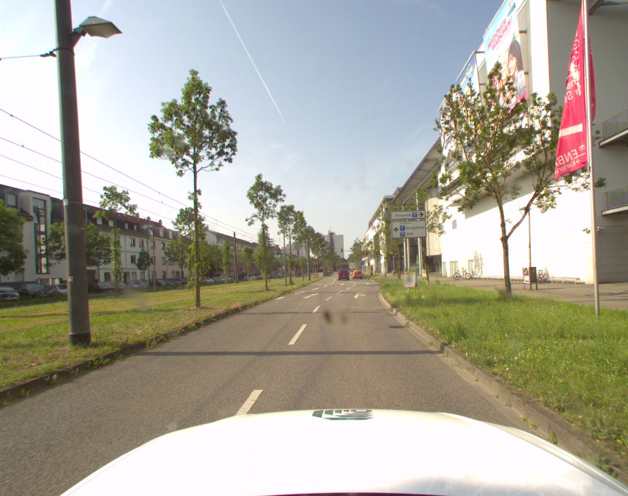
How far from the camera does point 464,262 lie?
43.2m

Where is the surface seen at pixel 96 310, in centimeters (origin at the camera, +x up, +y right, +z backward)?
(-271, -939, -1637)

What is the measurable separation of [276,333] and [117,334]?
3.67 meters

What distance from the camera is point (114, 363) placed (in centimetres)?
645

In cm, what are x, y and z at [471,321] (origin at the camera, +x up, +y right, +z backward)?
(-161, 353, -788)

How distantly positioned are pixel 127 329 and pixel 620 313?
40.9 feet

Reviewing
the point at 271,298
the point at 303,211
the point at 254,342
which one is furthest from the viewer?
the point at 303,211

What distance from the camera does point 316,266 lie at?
75693 millimetres

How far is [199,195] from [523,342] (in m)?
12.4

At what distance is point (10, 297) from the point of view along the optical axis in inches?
1214

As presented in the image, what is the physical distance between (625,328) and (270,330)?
7.70 meters

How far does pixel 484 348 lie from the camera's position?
17.8ft

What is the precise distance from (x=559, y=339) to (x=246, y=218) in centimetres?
2359

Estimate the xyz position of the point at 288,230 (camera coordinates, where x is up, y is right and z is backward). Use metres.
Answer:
(1.79, -2.65, -39.84)

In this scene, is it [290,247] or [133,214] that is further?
[290,247]

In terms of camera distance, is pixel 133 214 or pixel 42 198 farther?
pixel 42 198

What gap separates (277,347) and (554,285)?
21.0 m

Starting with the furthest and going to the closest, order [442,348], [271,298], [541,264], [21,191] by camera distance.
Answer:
1. [21,191]
2. [541,264]
3. [271,298]
4. [442,348]

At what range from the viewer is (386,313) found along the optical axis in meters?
12.8

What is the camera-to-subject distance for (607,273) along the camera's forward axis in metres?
20.4

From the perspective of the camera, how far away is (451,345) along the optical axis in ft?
20.7

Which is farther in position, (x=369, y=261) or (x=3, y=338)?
(x=369, y=261)

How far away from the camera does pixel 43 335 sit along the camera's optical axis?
885 cm
